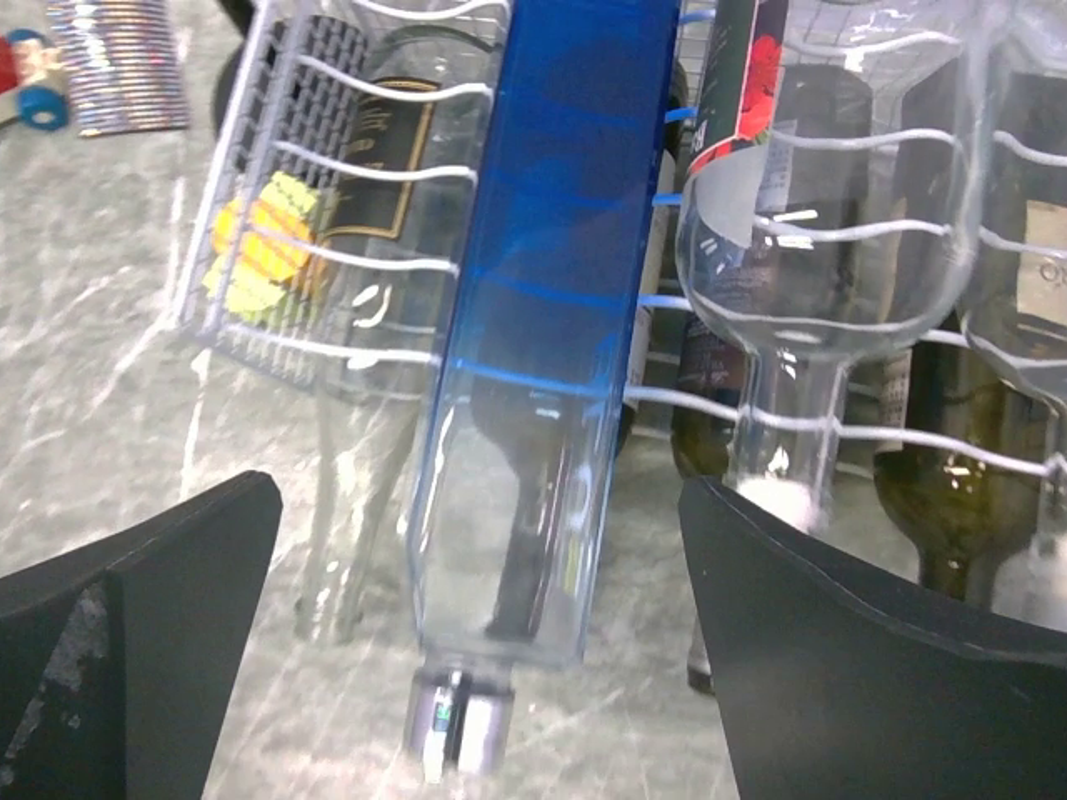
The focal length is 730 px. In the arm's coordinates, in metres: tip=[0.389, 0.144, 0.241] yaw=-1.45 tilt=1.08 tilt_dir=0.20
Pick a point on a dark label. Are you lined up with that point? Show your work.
Dark label: pixel (746, 34)
Where the gripper would land, going straight down: (525, 510)
Gap right in the picture ≈ 0.074 m
Gap up in the picture ≈ 0.145 m
Picture right, in the arm's axes = (cos(yaw), sin(yaw)) = (cos(-1.45), sin(-1.45)) = (0.121, -0.993)
Picture up, in the arm's axes = (-sin(yaw), cos(yaw)) = (0.993, 0.121)
Move = gap right * picture right + gap up * picture up = 0.074 * (0.121, -0.993) + 0.145 * (0.993, 0.121) = (0.153, -0.056) m
Target = tip + move = (0.389, 0.144) + (0.153, -0.056) = (0.542, 0.088) m
Length of the move = sqrt(0.153^2 + (-0.056)^2) = 0.163 m
Lined up (within 0.02 m)? 0.163 >= 0.02, so no
